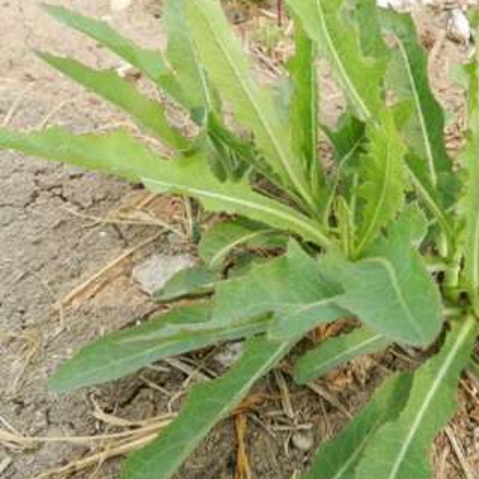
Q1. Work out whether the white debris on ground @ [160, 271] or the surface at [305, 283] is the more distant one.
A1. Between the white debris on ground @ [160, 271] and the surface at [305, 283], the more distant from the lens is the white debris on ground @ [160, 271].

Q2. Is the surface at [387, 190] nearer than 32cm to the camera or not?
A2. No

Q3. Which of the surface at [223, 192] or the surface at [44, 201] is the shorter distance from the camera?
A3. Of the surface at [223, 192] and the surface at [44, 201], the camera is closer to the surface at [223, 192].

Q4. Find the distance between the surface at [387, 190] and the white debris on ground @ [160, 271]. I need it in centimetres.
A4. The distance of the surface at [387, 190] from the white debris on ground @ [160, 271] is about 15.1cm.

